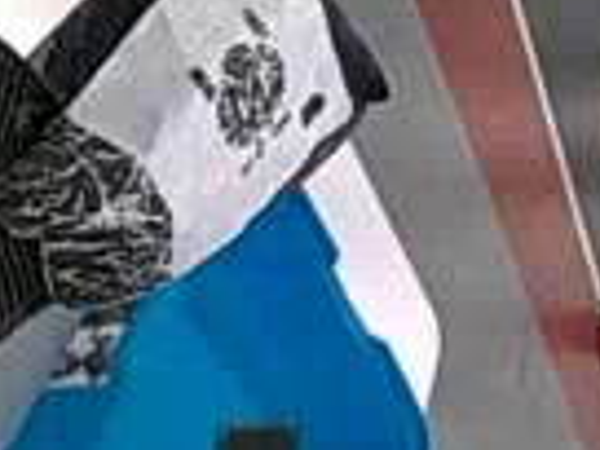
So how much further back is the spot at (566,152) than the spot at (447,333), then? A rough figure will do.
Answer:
roughly 1.3 metres
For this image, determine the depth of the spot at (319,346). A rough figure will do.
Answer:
roughly 0.6 metres
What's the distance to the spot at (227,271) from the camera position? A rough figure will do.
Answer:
roughly 0.6 metres
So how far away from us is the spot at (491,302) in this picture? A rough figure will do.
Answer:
roughly 3.4 metres
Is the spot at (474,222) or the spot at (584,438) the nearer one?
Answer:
the spot at (474,222)
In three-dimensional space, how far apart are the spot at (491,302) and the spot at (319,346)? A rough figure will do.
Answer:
roughly 2.9 metres
